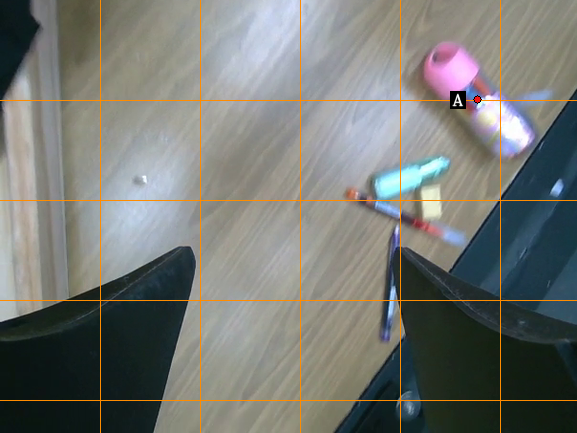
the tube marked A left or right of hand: right
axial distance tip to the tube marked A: 220 millimeters
